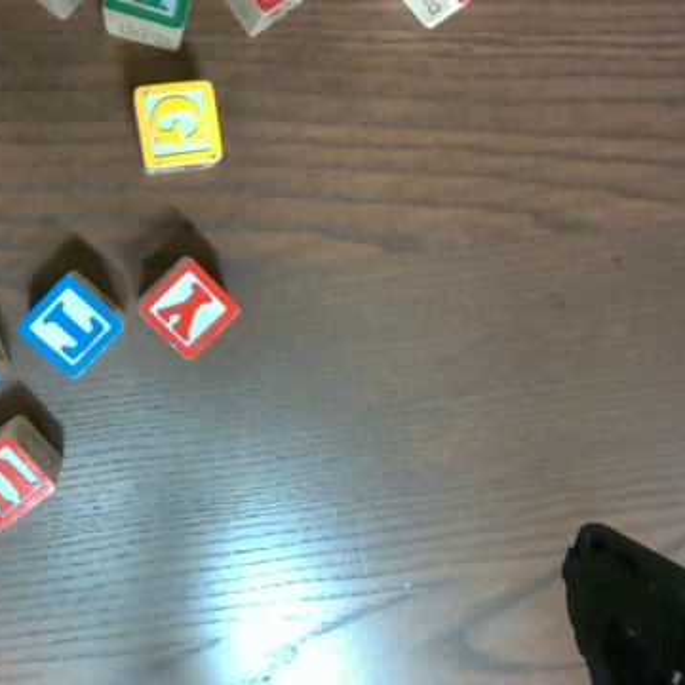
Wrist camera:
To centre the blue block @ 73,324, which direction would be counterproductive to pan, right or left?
Right.

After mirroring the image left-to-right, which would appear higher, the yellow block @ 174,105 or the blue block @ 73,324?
The yellow block.

